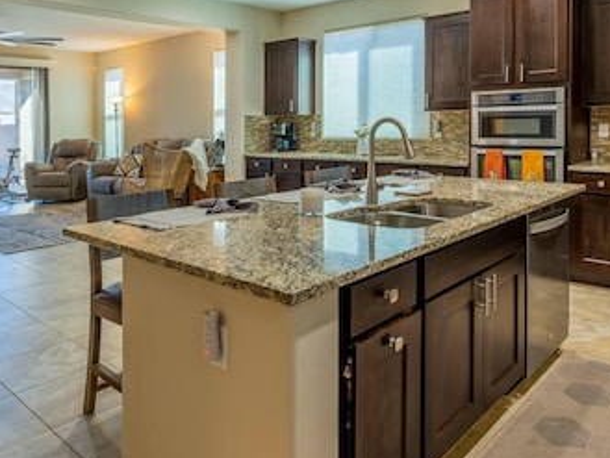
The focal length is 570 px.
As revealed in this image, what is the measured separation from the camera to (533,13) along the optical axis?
4295 mm

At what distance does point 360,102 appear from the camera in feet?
20.7

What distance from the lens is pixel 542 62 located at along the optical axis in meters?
4.30

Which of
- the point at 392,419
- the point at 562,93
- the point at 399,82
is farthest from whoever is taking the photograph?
the point at 399,82

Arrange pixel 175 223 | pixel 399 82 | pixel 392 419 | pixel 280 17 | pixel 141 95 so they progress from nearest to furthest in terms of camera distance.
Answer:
pixel 392 419 < pixel 175 223 < pixel 399 82 < pixel 280 17 < pixel 141 95

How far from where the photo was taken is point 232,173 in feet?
23.2

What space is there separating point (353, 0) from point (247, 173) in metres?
2.38

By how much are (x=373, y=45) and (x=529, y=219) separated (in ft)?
13.4

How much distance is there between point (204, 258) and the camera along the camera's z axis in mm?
1548

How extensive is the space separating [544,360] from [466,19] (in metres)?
3.35

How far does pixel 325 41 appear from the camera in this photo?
6578 mm

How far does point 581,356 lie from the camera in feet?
10.2

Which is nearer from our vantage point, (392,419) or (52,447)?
(392,419)

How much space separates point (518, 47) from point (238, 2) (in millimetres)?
3491

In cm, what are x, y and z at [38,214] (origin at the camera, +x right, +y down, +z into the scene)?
(-381, -23, 827)

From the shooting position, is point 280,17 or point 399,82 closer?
point 399,82

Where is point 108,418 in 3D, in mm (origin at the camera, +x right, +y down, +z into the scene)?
(-853, 816, 2578)

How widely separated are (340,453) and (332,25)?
576cm

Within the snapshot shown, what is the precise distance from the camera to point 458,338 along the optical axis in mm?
2042

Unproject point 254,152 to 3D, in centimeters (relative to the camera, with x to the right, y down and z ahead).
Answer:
(-61, -95, 693)

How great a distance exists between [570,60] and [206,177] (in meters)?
4.64

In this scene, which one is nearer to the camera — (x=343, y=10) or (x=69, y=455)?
(x=69, y=455)

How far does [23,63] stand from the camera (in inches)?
394
